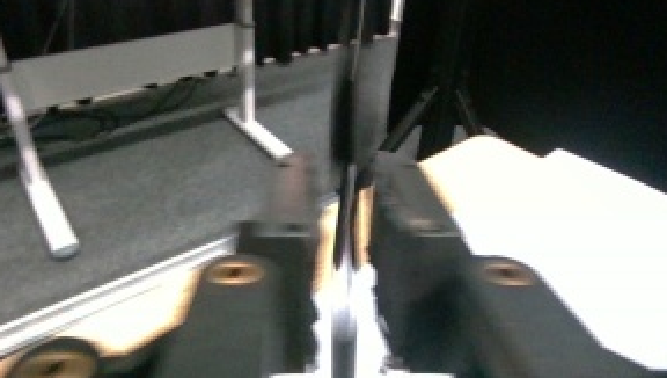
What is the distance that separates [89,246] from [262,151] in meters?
0.665

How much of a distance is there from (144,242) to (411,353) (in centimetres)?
136.3

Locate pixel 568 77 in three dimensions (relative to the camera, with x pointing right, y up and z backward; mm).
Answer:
(537, 256, -1191)

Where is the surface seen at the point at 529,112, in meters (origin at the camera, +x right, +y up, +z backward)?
(0.495, 0.195, -1.316)

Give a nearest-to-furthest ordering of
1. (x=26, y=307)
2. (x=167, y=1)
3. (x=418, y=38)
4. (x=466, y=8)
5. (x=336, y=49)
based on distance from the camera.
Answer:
(x=26, y=307)
(x=466, y=8)
(x=418, y=38)
(x=167, y=1)
(x=336, y=49)

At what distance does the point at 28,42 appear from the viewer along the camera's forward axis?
1.615m

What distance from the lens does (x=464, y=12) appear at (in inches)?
53.17

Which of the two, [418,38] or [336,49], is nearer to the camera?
[418,38]

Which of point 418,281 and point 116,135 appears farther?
point 116,135

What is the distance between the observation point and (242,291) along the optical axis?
0.069 metres

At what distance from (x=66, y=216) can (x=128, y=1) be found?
0.832 m

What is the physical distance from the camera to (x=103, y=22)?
1.725 meters

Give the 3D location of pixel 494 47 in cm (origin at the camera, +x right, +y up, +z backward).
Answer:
(42.3, 37.4, -135.7)

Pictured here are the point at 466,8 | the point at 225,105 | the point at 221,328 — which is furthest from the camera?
the point at 225,105

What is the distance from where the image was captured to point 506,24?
1.304m

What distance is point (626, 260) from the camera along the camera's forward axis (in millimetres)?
459

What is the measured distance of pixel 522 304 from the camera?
0.067 m

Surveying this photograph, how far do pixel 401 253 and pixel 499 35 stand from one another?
1.383 metres

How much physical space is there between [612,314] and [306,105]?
1.747 meters

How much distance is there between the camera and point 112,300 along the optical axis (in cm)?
116.7

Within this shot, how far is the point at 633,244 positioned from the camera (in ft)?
1.566

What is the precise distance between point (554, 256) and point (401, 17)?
1.122 metres

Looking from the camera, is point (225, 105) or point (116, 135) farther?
point (225, 105)
